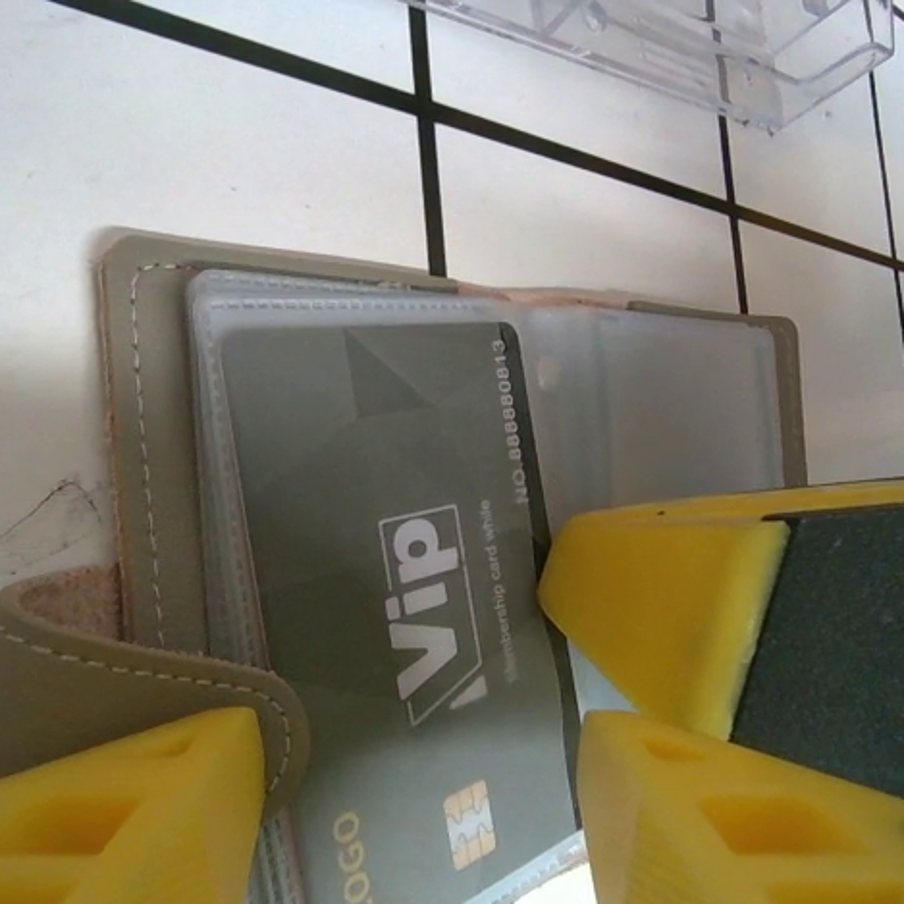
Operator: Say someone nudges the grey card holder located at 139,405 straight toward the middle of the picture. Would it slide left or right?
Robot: Right
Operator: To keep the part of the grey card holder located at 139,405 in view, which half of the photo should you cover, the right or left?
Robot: Right
